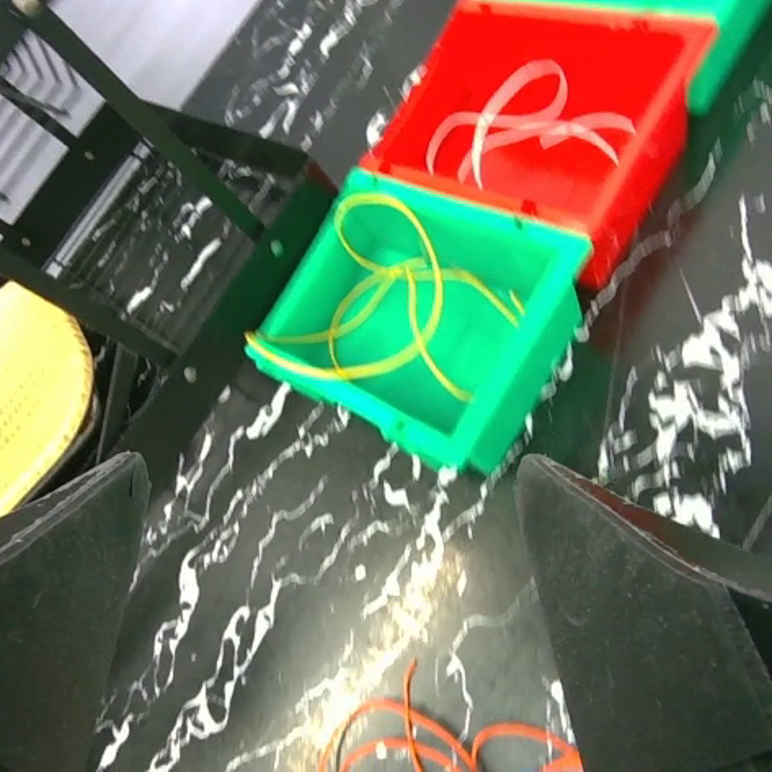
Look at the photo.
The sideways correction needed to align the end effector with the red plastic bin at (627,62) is 15.6 cm right.
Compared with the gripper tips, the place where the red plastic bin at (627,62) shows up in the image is higher.
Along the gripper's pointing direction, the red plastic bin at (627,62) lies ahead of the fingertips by 26.4 cm.
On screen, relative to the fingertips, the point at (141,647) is lower.
